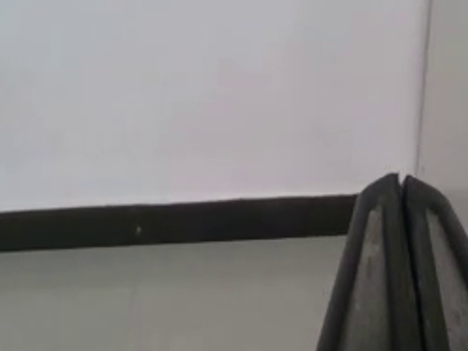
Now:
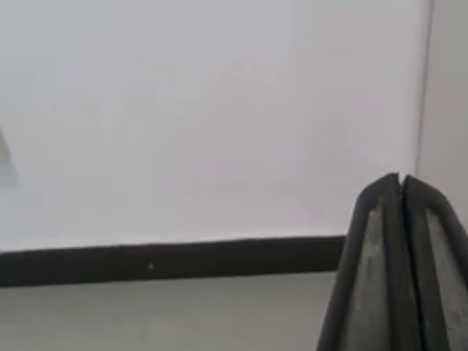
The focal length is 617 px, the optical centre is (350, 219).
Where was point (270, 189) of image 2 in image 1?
[265, 143]
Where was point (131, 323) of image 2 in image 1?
[117, 288]
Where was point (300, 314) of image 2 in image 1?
[299, 278]
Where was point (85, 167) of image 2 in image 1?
[67, 117]
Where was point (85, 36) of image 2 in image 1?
out of view
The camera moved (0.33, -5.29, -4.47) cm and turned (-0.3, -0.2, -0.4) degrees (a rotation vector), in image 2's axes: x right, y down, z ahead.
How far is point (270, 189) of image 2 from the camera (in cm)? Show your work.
Same point in image 1: (265, 143)
Lens distortion: small
With the camera's turn undone = (265, 143) rotated by (0.3, 0.2, 0.4) degrees = (268, 139)
Parallax in y = 139 − 189 = -50 px
Pixels from centre = 139 − 219 = -80 px
Depth = (focal length × move down − pixels from centre × move ahead) ÷ parallax = (617 × (-5.29) − (-80) × (-4.47)) ÷ (-50) = (-3263.93 − 357.6) ÷ (-50) = -3621.53 ÷ (-50) = 72.4 cm
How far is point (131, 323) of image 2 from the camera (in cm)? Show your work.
Same point in image 1: (117, 288)
Lens distortion: small
With the camera's turn undone = (117, 288) rotated by (0.3, 0.2, 0.4) degrees = (119, 283)
Parallax in y = 283 − 323 = -40 px
Pixels from centre = 283 − 219 = 64 px
Depth = (focal length × move down − pixels from centre × move ahead) ÷ parallax = (617 × (-5.29) − 64 × (-4.47)) ÷ (-40) = (-3263.93 − (-286.08)) ÷ (-40) = -2977.85 ÷ (-40) = 74.4 cm
